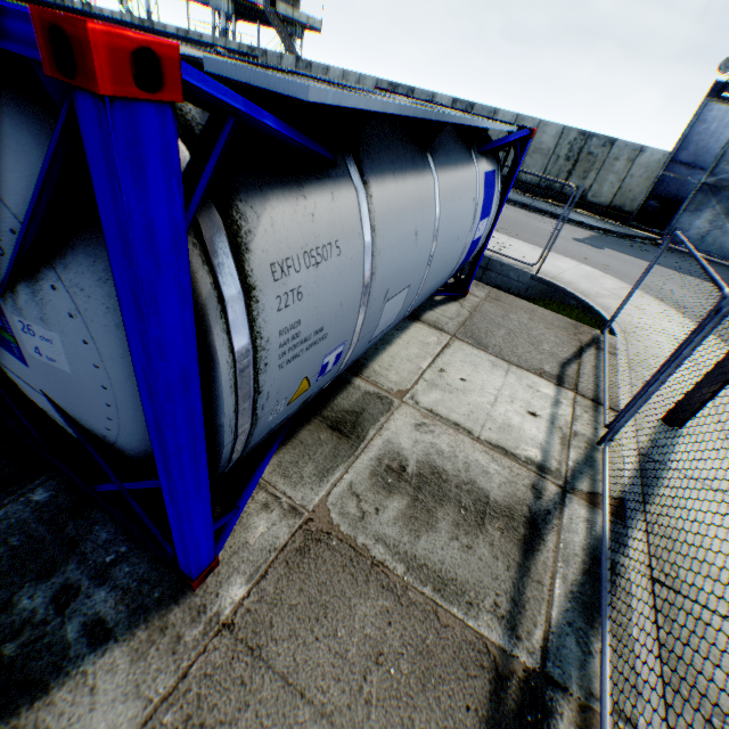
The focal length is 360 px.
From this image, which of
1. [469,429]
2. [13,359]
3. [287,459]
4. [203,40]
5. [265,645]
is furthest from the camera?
[203,40]

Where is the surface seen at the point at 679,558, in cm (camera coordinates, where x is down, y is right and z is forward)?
(194, 314, 364)

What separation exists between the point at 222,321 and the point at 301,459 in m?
2.24

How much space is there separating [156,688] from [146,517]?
38.2 inches

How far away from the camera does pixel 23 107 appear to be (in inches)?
54.7

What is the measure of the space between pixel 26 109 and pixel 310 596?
313 cm

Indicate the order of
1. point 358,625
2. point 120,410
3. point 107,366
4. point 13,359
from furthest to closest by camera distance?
point 358,625
point 13,359
point 120,410
point 107,366

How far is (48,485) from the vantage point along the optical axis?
9.67 feet

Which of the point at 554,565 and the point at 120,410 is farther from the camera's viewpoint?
the point at 554,565

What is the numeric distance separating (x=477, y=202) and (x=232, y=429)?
184 inches

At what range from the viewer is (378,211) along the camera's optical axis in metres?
2.81

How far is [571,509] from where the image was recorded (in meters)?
3.84

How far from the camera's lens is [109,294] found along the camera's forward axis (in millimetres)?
1601

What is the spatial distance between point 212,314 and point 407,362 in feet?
12.8

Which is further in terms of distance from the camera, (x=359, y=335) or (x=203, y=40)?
(x=203, y=40)

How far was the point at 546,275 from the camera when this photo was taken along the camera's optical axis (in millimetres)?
9883

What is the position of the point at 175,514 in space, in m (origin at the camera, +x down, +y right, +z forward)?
(0.84, -1.06, 2.05)

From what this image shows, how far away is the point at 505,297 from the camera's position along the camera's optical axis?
26.3 ft

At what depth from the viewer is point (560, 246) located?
13562 mm

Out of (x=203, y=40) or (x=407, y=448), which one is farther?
(x=203, y=40)

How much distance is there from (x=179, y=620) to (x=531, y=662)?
2519mm

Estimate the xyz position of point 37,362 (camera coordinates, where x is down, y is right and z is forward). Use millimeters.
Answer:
(-10, -1835, 2043)

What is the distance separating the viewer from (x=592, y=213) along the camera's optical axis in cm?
1941
